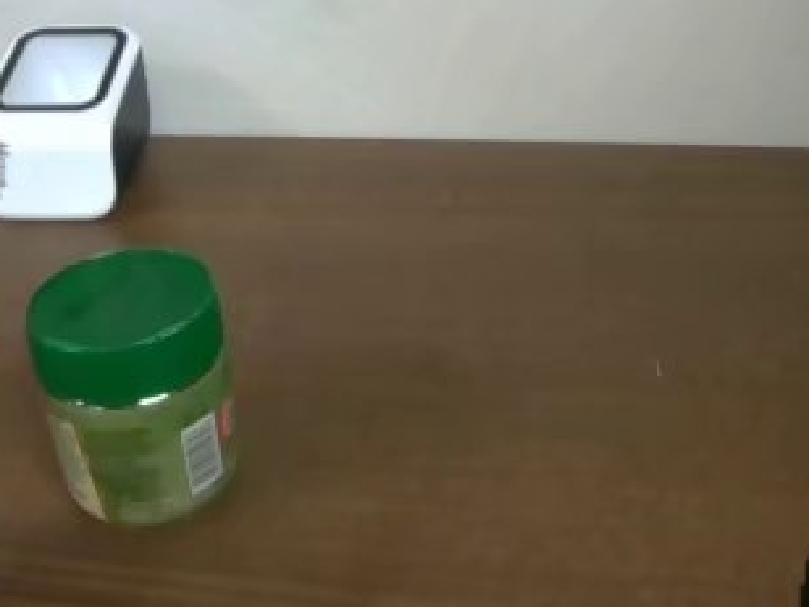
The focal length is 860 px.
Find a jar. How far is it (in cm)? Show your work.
Location: (124, 314)
Endpoints: (109, 253), (163, 521)
Apparent size = √((163 - 109)² + (521 - 253)²) = 273 px
Physical size ≈ 10.0 cm
Distance = focal length · physical size / apparent size = 860 · 10.0 / 273 = 31.5 cm
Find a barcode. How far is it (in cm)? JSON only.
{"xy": [200, 437], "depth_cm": 30.3}
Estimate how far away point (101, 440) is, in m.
0.291
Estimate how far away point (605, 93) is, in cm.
60.0
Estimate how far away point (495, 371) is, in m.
0.393
